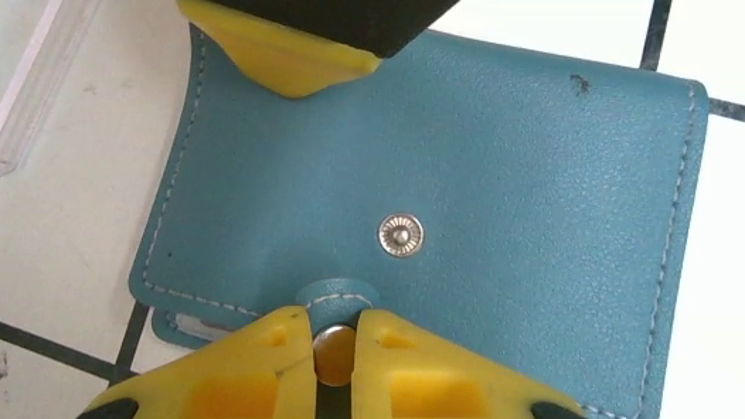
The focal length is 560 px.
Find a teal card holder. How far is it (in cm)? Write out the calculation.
Pixel: (544, 169)
Edges: (171, 152), (681, 268)
Span in the image = sqrt((681 - 171)**2 + (268 - 152)**2) = 523 px
True span ~ 10.5 cm
Depth = focal length * true span / span in the image = 560 * 10.5 / 523 = 11.2 cm
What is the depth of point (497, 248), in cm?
11.0
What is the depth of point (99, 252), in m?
0.139
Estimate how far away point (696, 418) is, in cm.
11.8
